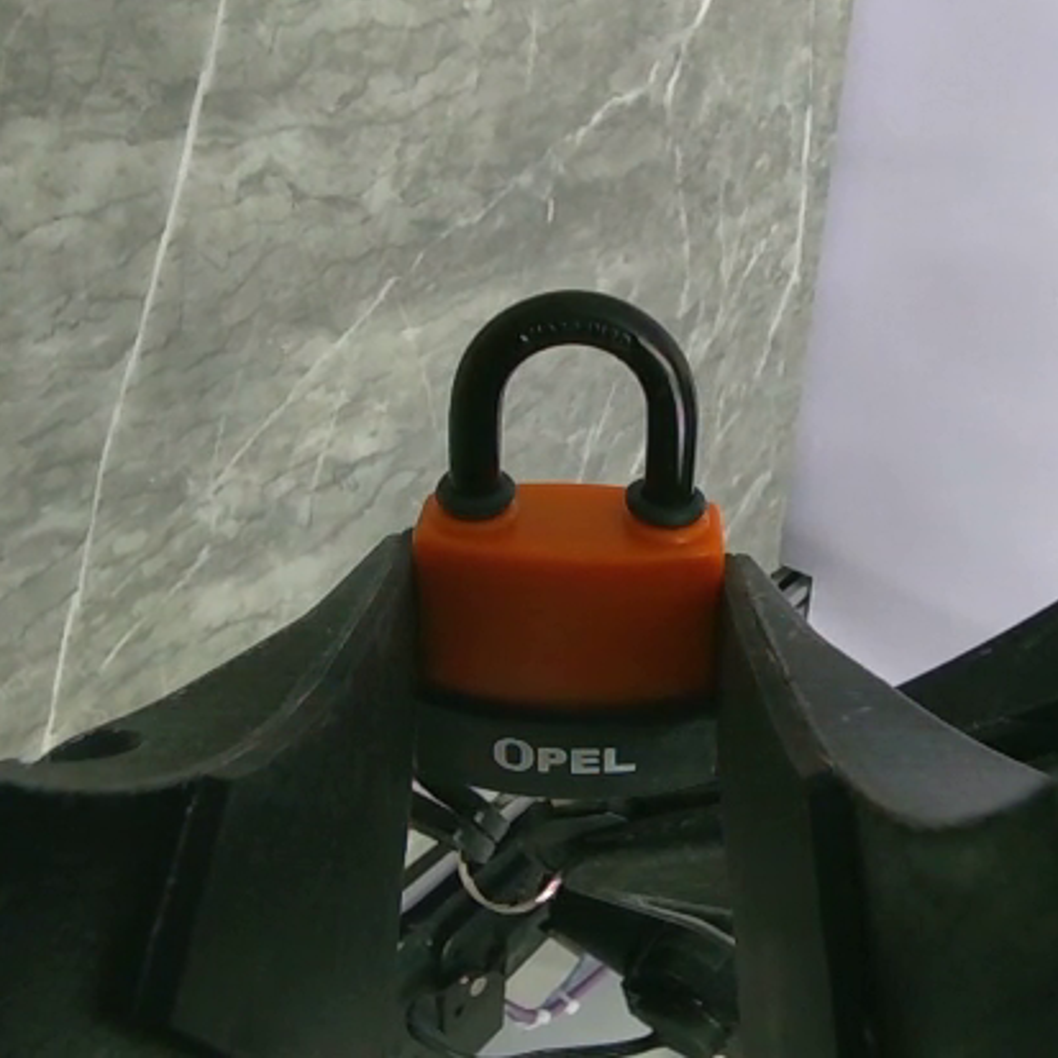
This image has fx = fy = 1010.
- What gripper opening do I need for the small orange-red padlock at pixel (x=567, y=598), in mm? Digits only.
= 40
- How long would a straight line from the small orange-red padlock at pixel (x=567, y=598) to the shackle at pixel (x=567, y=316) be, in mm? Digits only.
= 36
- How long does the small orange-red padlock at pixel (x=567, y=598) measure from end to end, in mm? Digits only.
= 67
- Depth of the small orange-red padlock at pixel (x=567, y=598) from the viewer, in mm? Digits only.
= 129
